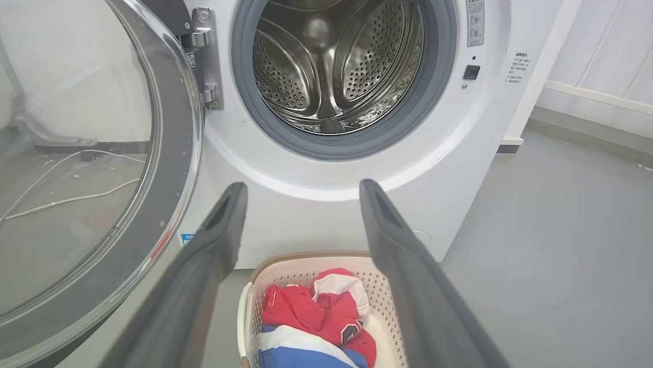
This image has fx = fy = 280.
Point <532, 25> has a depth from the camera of 15.8in.
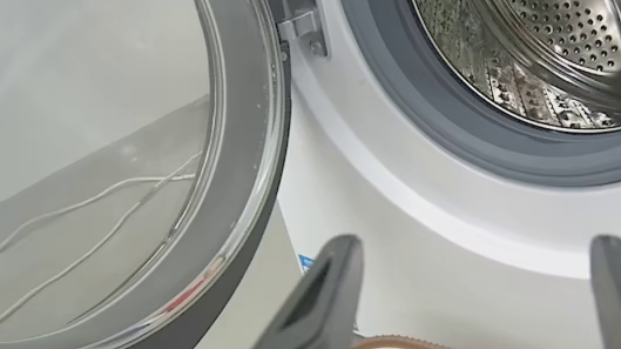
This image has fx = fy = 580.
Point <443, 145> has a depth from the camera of 20.3in.
